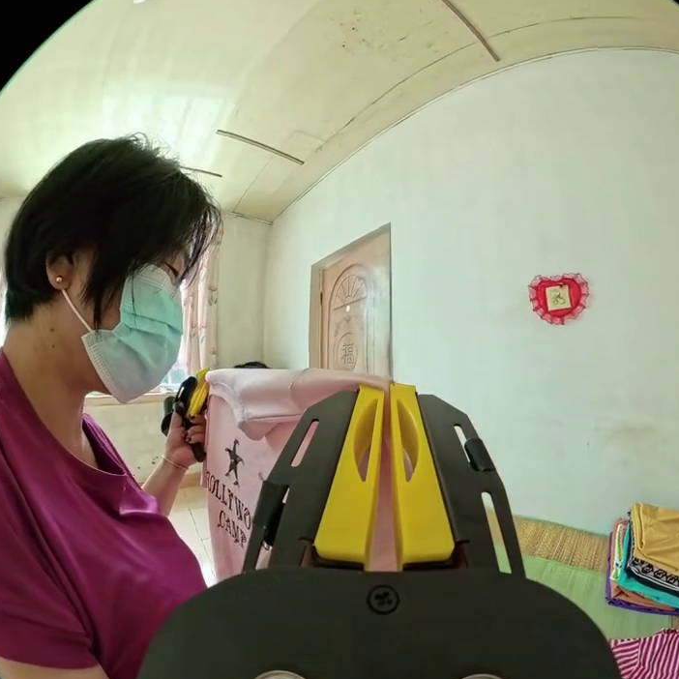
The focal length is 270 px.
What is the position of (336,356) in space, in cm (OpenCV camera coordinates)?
(-2.8, 12.9, 212.2)

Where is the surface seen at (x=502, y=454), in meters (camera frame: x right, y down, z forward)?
(0.730, 0.499, 0.988)

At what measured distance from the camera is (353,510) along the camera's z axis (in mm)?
61

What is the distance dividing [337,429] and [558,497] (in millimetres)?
1270

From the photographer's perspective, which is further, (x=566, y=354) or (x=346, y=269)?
(x=346, y=269)

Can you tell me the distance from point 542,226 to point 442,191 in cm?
61.8

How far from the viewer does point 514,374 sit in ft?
3.302

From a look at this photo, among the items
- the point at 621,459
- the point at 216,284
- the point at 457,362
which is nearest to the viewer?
the point at 621,459

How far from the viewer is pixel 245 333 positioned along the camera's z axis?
115.99 inches

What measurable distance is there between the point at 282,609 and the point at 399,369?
156.2 centimetres

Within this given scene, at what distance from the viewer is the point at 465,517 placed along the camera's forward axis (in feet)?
0.174

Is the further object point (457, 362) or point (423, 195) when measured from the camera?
point (423, 195)

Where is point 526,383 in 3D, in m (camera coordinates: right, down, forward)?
(0.792, 0.162, 0.955)

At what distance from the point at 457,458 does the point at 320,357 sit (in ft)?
7.356

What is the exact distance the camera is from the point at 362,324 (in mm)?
1871

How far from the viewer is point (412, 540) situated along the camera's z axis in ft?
0.167

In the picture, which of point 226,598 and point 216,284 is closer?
point 226,598

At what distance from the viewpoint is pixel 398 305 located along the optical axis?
1582 millimetres

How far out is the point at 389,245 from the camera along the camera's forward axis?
1681 millimetres

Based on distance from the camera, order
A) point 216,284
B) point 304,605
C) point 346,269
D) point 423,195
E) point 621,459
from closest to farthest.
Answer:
point 304,605
point 621,459
point 423,195
point 346,269
point 216,284

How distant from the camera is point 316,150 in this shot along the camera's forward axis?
1996mm

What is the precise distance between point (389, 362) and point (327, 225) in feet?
4.323

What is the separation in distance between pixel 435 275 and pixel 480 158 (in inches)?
28.33
